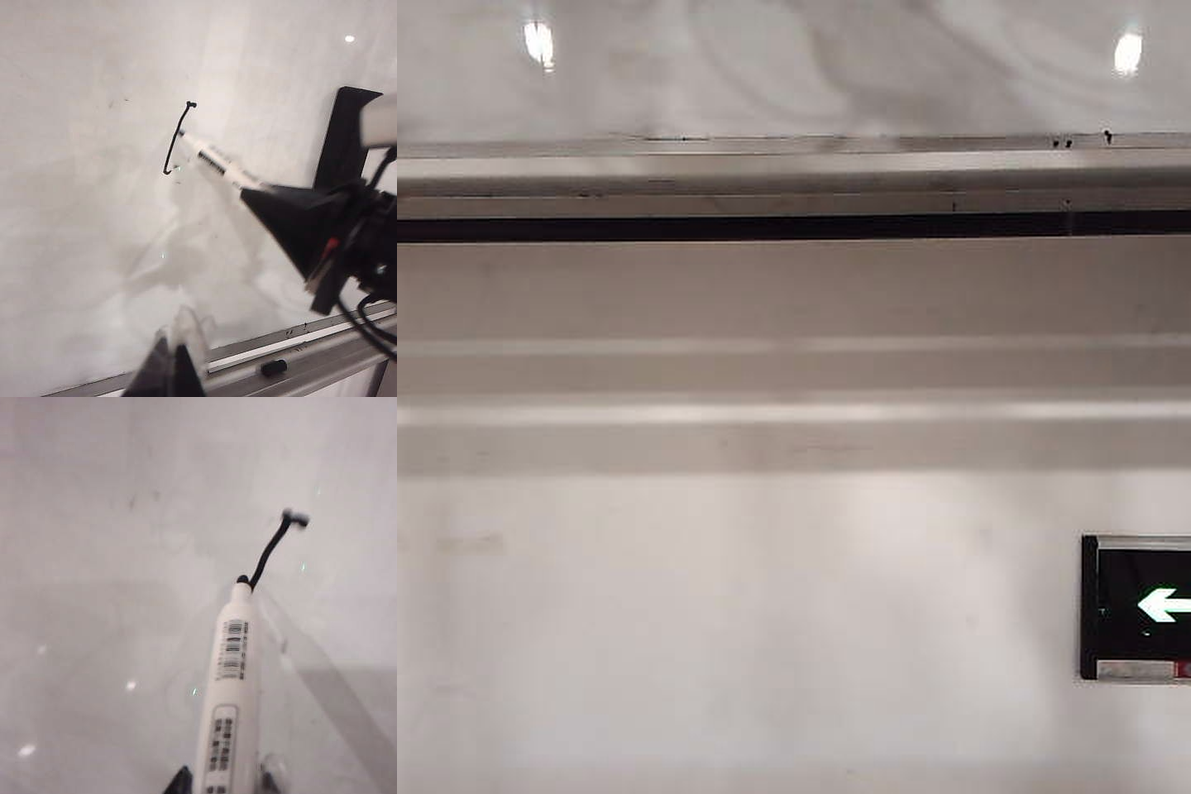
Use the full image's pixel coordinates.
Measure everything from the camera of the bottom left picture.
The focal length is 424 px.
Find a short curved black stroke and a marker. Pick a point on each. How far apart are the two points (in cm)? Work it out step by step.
Short curved black stroke: at (267, 550), depth: about 16.0 cm
Marker: at (226, 705), depth: about 10.6 cm
Offset in the image plane: about 4.9 cm
Depth offset = 16.0 - 10.6 = 5.4 cm
Distance = sqrt(offset in the image plane^2 + depth offset^2) = sqrt(4.9^2 + 5.4^2) = 7.3 cm
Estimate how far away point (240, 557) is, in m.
0.165
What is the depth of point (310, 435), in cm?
14.4
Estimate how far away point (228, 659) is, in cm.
11.8
